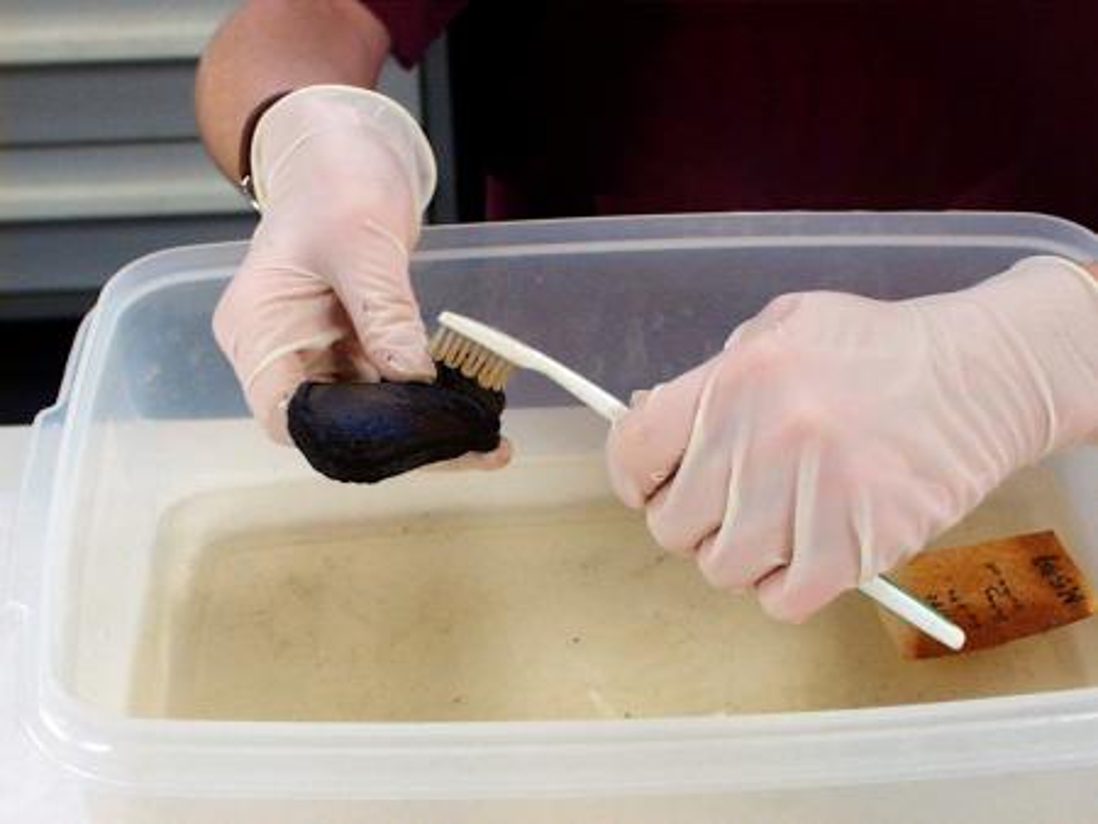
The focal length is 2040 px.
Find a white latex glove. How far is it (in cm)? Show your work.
Pixel: (330, 252)
Edge pixels: (286, 437), (355, 91)
Apparent size = sqrt((355 - 286)**2 + (437 - 91)**2) = 353 px
True size ~ 11.2 cm
Depth = focal length * true size / apparent size = 2040 * 11.2 / 353 = 64.7 cm
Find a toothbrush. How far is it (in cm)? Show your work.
Pixel: (508, 357)
Edge pixels: (440, 318), (962, 639)
Apparent size = sqrt((962 - 440)**2 + (639 - 318)**2) = 613 px
True size ~ 18.9 cm
Depth = focal length * true size / apparent size = 2040 * 18.9 / 613 = 62.9 cm
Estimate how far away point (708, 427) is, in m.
0.576
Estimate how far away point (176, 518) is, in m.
0.729
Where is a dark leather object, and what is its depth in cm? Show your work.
Pixel: (391, 425)
Edge pixels: (291, 435), (498, 415)
Apparent size = sqrt((498 - 291)**2 + (435 - 415)**2) = 208 px
True size ~ 6.2 cm
Depth = focal length * true size / apparent size = 2040 * 6.2 / 208 = 60.8 cm
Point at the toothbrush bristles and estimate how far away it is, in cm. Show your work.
Pixel: (469, 359)
Edge pixels: (433, 337), (506, 381)
Apparent size = sqrt((506 - 433)**2 + (381 - 337)**2) = 85 px
True size ~ 2.7 cm
Depth = focal length * true size / apparent size = 2040 * 2.7 / 85 = 64.8 cm
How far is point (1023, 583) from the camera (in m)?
0.676
